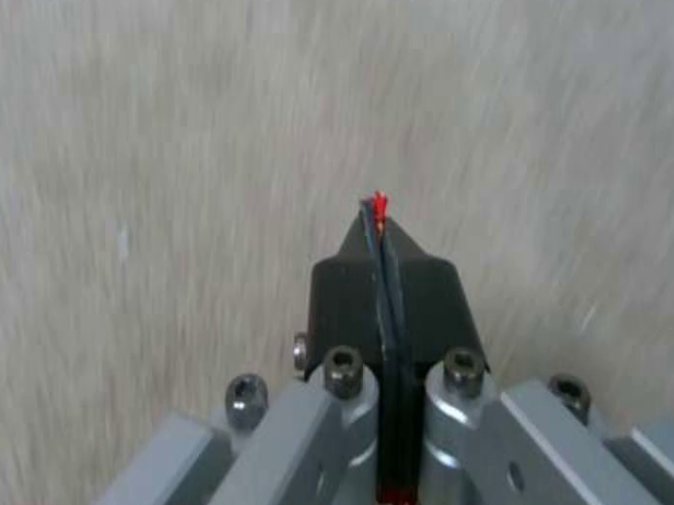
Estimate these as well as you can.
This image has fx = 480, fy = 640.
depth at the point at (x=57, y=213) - 178 mm.
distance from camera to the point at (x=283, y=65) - 202 mm.
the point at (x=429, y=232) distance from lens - 181 mm.
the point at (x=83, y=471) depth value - 150 mm.
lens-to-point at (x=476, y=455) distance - 87 mm.
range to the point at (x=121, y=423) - 156 mm.
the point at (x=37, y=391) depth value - 157 mm.
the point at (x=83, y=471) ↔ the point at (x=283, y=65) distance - 137 mm.
